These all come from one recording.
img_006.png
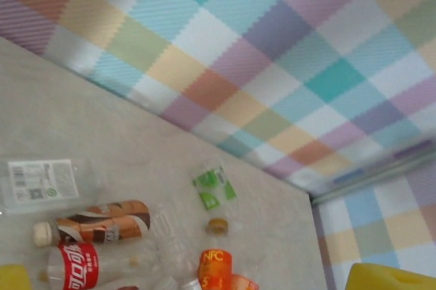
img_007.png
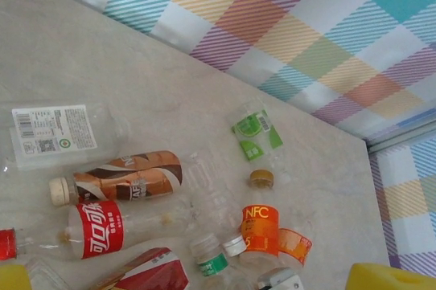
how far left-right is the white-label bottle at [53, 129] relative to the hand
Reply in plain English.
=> Best guess: 6.1 inches left.
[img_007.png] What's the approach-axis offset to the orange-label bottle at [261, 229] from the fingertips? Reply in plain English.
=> About 12.3 inches, forward only.
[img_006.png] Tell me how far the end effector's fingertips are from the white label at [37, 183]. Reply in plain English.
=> approx 15.1 inches
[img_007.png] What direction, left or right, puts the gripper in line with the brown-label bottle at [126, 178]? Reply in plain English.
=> Left, as far as I can tell.
